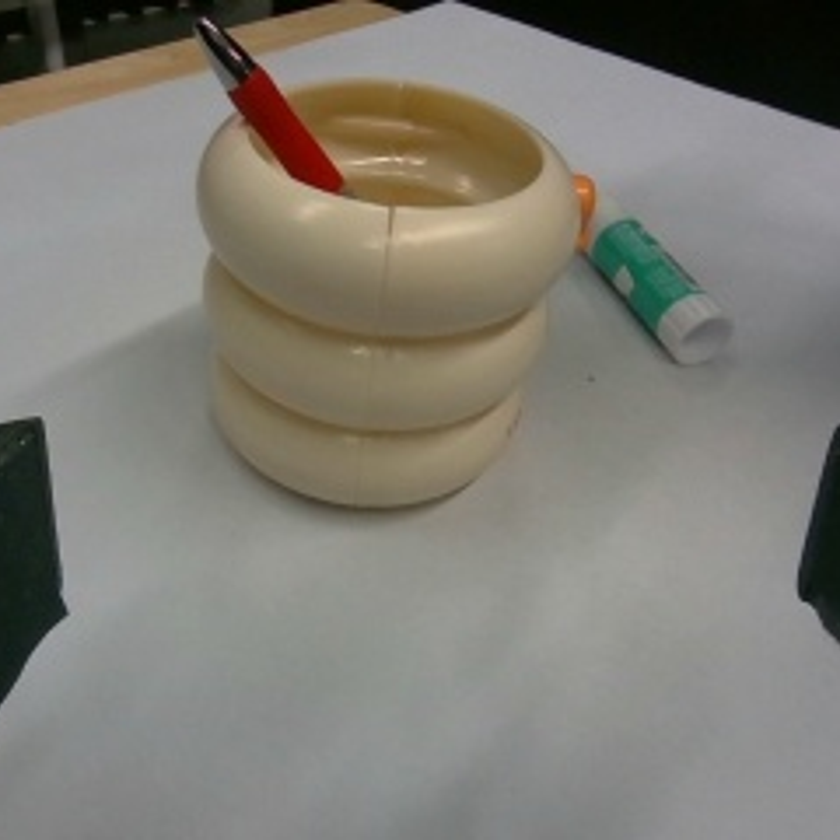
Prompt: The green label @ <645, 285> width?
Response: 2.2 centimeters

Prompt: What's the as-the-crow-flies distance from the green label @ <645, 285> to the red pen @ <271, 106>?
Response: 18.5 centimeters

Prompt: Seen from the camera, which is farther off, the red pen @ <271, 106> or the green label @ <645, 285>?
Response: the green label

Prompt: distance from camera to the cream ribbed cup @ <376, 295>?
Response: 17.7 centimeters

